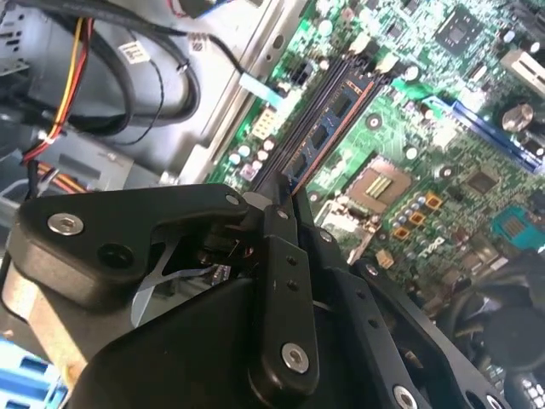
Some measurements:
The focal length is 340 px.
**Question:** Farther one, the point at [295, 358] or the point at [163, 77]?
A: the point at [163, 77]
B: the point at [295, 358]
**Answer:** A

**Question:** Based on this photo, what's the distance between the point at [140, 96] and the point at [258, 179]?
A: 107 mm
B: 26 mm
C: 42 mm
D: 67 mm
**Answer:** A

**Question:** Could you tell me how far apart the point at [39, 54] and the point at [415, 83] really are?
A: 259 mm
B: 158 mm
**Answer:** A

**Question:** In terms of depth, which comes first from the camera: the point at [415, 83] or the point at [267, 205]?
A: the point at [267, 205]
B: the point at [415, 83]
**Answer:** A

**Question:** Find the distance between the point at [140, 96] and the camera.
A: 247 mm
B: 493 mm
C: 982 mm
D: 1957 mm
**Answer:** A

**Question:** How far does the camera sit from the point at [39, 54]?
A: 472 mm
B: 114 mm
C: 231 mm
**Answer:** C

